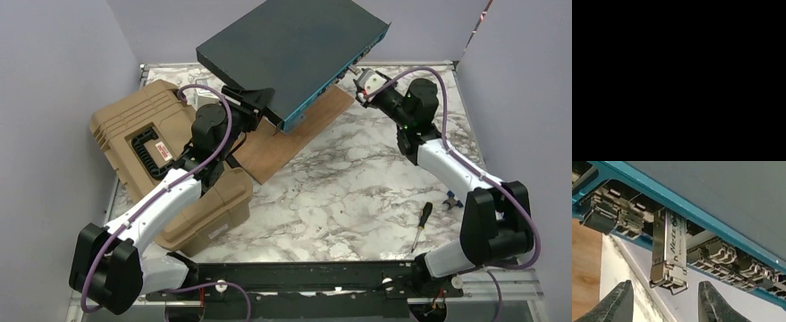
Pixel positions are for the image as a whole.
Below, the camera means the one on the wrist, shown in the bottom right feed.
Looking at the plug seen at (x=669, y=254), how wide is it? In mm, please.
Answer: About 15 millimetres.
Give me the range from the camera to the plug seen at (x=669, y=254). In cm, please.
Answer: It's about 14.5 centimetres away.
